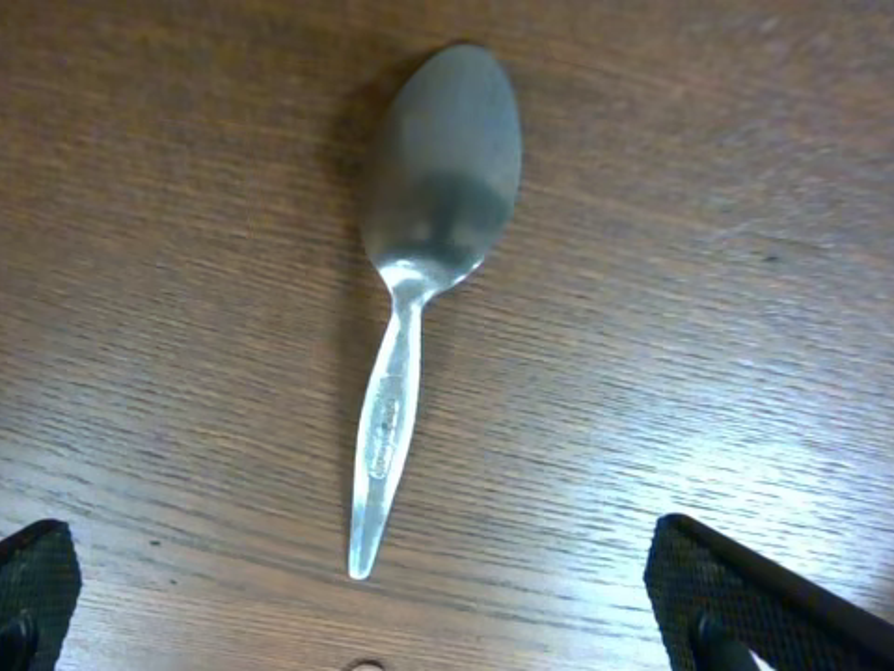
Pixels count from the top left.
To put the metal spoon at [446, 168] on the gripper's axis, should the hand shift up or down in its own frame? up
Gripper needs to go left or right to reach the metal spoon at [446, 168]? right
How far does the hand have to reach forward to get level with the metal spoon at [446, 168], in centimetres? 3.6
